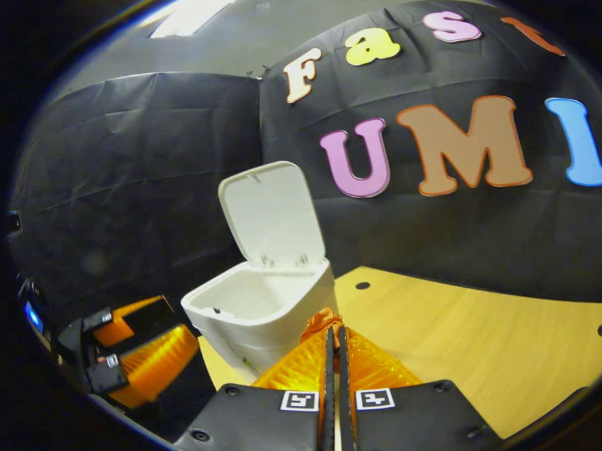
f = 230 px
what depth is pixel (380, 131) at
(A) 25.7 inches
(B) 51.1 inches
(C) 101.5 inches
A
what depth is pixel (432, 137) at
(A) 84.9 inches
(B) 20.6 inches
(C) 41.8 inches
B
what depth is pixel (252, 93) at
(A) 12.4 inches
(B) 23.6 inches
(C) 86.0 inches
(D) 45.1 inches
D
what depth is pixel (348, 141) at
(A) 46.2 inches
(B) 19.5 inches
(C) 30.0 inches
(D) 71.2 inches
C
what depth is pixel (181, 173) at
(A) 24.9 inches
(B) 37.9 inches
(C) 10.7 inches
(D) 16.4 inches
B
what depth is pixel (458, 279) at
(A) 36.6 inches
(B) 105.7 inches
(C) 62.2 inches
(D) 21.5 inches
D
